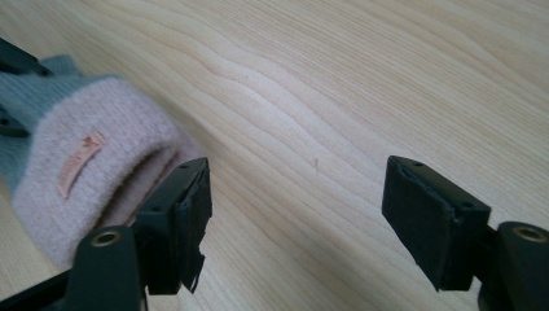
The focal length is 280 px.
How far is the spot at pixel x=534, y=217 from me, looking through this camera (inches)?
5.4 inches from the camera.
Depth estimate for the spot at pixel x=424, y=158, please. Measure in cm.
Its depth is about 15.4 centimetres.
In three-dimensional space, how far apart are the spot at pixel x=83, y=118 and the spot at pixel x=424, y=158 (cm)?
Close to 17.5 centimetres.
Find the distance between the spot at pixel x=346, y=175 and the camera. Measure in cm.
About 15.4 centimetres.
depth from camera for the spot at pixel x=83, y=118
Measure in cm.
About 13.2 centimetres.
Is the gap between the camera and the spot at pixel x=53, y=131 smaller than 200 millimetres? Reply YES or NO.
YES
